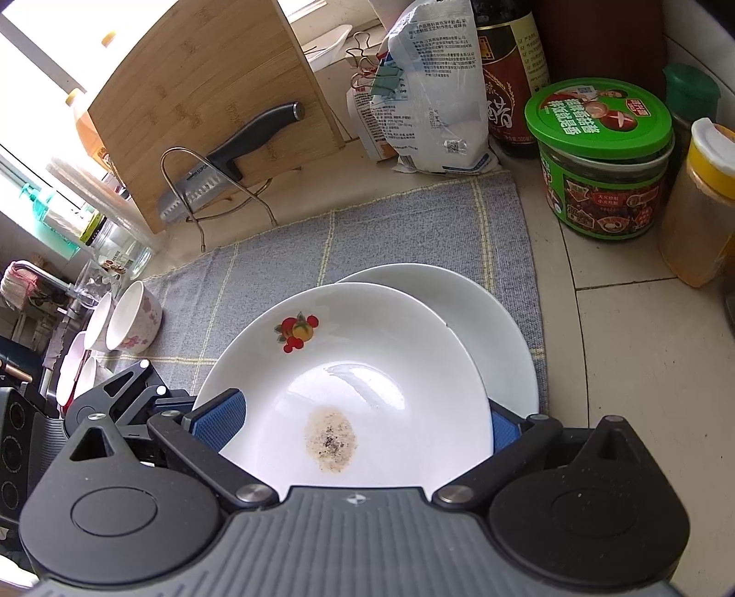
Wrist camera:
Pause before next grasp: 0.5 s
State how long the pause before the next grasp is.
The pause before the next grasp is 0.5 s.
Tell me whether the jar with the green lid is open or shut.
The jar with the green lid is shut.
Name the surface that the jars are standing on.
They are standing on a beige tiled countertop.
Work out how far the cutting board @ (207, 92) is from the camera's viewpoint. No need to be exact.
Around 28 cm.
need distance point (156, 200) to the white plate @ (368, 349)
No need to be exact.
Around 42 cm.
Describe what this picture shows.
A black gripper holds a white plate with a fruit design and a speckled brown stain above another white dish on a kitchen counter, with a knife, a wooden board, jars and a bottle nearby.
